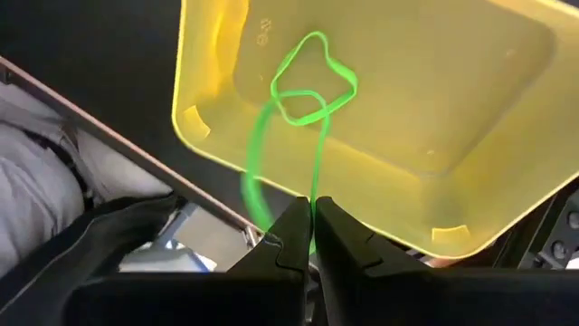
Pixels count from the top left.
Relative to the camera, the point at column 80, row 83 sits at a depth of 261 mm.
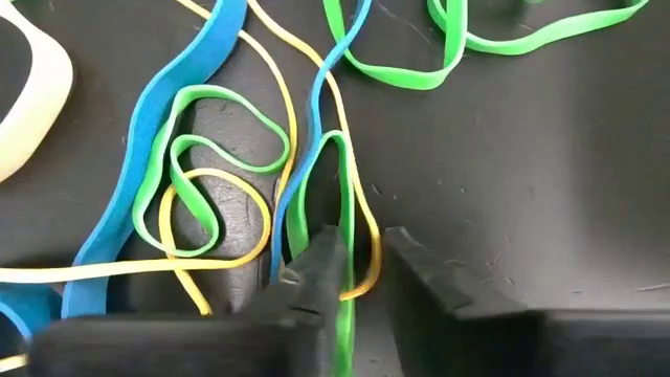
Relative to the camera, the point at column 575, row 241 sits at a depth of 108 mm.
